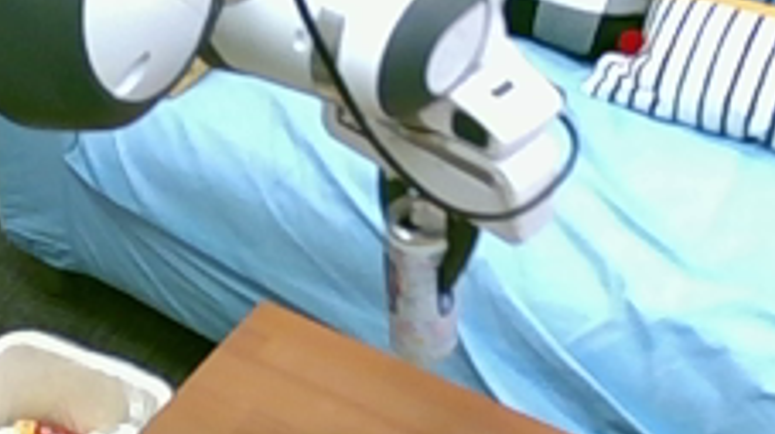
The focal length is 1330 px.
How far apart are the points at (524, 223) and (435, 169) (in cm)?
8.1
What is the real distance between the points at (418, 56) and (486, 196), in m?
0.181
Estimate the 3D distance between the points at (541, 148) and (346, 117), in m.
0.172
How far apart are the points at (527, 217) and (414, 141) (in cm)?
10.2
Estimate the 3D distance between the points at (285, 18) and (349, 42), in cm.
4.5
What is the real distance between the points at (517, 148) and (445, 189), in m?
0.082
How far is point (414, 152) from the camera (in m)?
0.966
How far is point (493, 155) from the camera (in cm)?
88.6
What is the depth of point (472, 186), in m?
0.934
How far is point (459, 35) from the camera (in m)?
0.792
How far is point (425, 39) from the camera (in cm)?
76.8
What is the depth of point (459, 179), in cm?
94.2
